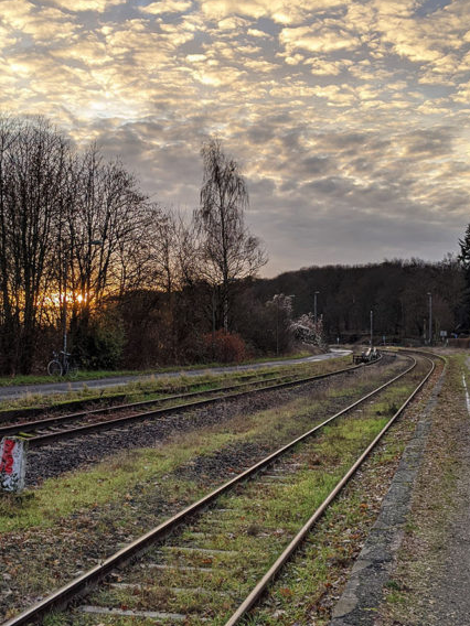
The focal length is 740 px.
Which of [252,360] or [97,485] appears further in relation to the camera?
[252,360]

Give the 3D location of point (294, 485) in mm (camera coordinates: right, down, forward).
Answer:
(904, 2656, 11344)

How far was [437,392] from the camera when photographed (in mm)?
30268

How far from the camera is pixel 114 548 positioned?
7.82m

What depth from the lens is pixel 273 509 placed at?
9711mm

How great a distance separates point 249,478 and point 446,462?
160 inches

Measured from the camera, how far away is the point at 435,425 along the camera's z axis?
62.9ft

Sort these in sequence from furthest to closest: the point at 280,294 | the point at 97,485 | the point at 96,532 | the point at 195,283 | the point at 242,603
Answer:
the point at 280,294
the point at 195,283
the point at 97,485
the point at 96,532
the point at 242,603

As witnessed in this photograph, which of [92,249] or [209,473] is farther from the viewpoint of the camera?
[92,249]

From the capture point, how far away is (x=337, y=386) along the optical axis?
1281 inches

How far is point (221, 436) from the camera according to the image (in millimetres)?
16454

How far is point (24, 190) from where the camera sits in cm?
3306

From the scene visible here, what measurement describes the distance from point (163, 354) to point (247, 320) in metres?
17.8

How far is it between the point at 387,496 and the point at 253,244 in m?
43.0

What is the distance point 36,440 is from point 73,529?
652 cm

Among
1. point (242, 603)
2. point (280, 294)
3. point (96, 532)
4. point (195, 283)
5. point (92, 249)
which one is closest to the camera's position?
point (242, 603)

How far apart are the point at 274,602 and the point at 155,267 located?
122 feet

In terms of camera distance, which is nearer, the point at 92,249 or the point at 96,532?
the point at 96,532

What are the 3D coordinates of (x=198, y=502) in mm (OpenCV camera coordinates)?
(-489, 2491, 9683)

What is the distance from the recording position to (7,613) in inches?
234

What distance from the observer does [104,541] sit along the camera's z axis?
8086mm

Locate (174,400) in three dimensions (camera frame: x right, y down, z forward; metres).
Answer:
(-1.98, 2.88, 24.13)

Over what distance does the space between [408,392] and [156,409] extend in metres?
13.3
